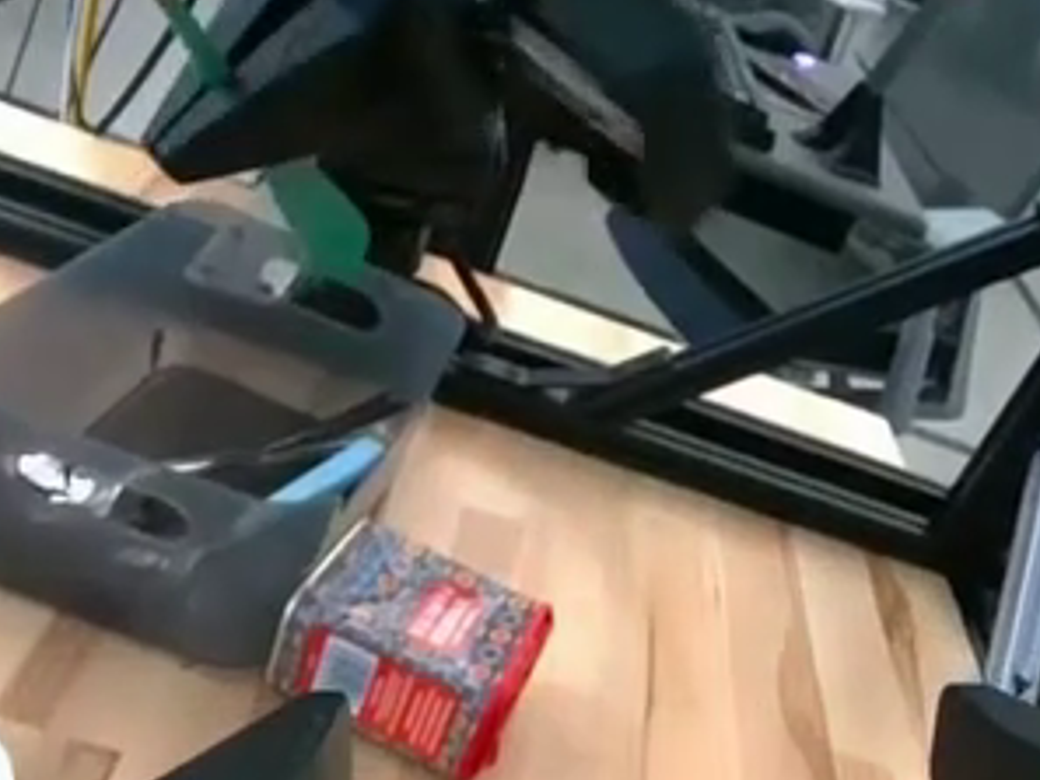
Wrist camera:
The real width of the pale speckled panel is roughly eight centimetres.
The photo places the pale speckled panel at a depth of thirty-eight centimetres.
